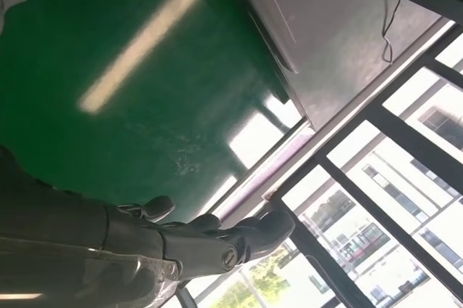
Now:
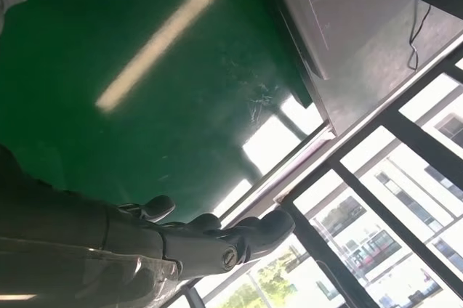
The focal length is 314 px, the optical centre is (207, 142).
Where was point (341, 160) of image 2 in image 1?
[328, 156]
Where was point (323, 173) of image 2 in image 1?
[311, 169]
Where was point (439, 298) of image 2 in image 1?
[427, 287]
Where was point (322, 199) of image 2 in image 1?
[311, 194]
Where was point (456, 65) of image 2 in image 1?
[436, 58]
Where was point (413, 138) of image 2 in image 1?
[397, 132]
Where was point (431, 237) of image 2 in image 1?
[417, 228]
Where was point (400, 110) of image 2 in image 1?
[384, 104]
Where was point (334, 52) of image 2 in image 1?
[304, 45]
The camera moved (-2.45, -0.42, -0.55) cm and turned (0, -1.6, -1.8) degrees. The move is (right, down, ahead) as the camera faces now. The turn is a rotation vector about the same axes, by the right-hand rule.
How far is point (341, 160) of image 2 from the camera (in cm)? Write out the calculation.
Same point in image 1: (328, 156)
Lens distortion: small
Corrected for the turn = (328, 156) rotated by (0, 1.6, 1.8) degrees = (338, 160)
Shift in x = 338 − 341 = -3 px, too small to triangulate
Depth ≈ 232.3 cm
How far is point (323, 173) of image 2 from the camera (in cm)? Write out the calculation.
Same point in image 1: (311, 169)
Lens distortion: small
Corrected for the turn = (311, 169) rotated by (0, 1.6, 1.8) degrees = (320, 173)
Shift in x = 320 − 323 = -3 px, too small to triangulate
Depth ≈ 236.7 cm
